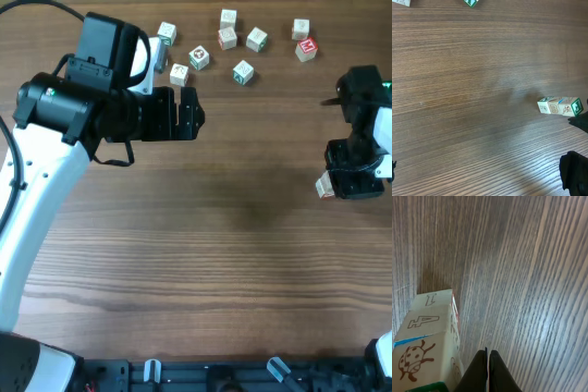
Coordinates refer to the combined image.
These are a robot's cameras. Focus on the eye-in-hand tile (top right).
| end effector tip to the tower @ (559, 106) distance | 32 cm |
